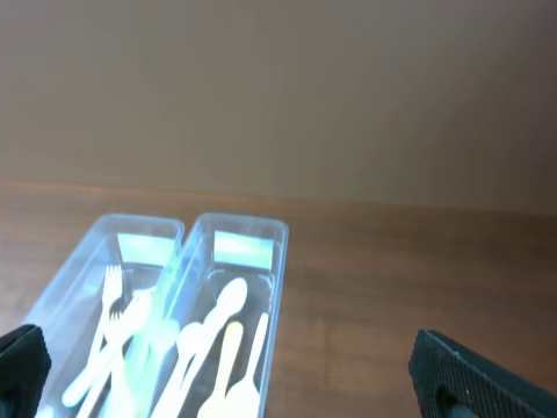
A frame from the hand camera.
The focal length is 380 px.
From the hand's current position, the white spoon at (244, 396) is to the right.
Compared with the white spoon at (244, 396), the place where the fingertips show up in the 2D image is higher.
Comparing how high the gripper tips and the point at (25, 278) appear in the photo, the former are lower.
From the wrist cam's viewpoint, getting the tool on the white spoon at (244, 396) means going down.
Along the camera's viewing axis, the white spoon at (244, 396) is 43 cm out.
